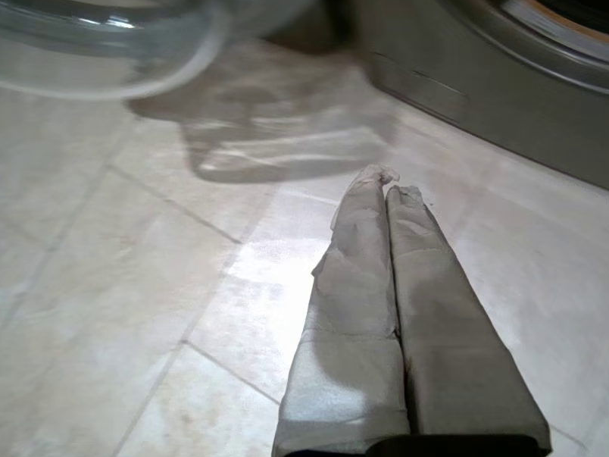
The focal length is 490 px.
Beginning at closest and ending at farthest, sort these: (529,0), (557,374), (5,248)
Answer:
1. (529,0)
2. (557,374)
3. (5,248)

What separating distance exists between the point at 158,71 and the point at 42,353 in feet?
2.212

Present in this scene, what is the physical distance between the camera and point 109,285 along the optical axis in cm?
98.2

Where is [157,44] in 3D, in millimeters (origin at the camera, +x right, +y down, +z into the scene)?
(-163, -206, 561)

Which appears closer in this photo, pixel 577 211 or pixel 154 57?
pixel 154 57

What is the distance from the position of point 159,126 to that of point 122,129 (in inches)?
3.32

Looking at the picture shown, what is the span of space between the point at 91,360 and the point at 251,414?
1.077 ft

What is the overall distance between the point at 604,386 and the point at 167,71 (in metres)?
0.774

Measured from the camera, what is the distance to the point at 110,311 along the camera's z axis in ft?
3.178

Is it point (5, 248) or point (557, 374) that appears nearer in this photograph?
point (557, 374)

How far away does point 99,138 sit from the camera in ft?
3.481

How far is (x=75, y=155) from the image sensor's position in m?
1.062

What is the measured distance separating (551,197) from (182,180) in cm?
68.4

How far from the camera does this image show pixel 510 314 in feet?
2.618

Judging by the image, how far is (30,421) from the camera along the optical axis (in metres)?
0.961

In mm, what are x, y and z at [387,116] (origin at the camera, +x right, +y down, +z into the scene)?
(154, -210, 913)

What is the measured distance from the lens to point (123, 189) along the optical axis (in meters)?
1.022

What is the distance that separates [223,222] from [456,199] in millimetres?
432

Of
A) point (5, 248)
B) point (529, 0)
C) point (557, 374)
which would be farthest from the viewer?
point (5, 248)

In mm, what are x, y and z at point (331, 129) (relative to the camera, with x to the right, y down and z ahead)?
(51, -188, 938)

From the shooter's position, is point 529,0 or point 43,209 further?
point 43,209

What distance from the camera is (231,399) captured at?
34.67 inches

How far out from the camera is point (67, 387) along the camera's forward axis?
3.141 feet
